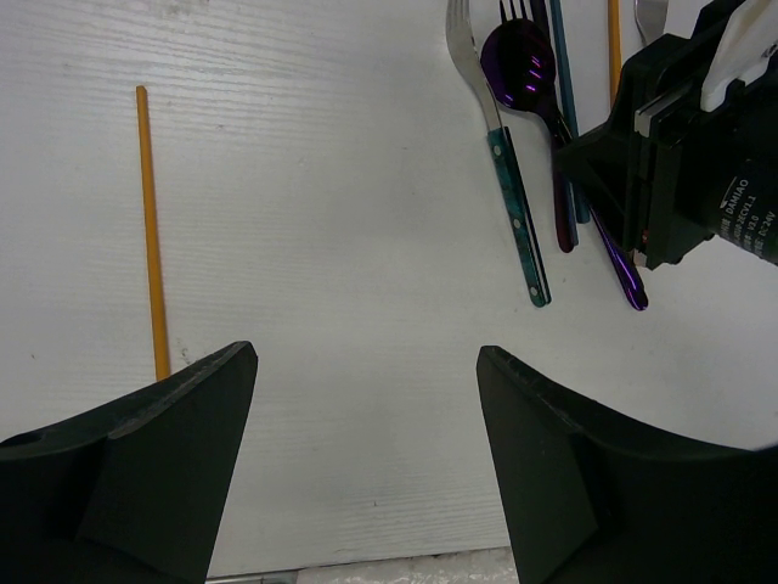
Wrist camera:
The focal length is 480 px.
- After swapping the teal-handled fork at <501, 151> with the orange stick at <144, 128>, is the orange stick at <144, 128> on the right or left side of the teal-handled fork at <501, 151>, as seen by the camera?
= right
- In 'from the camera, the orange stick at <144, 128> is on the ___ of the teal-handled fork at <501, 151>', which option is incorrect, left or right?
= right
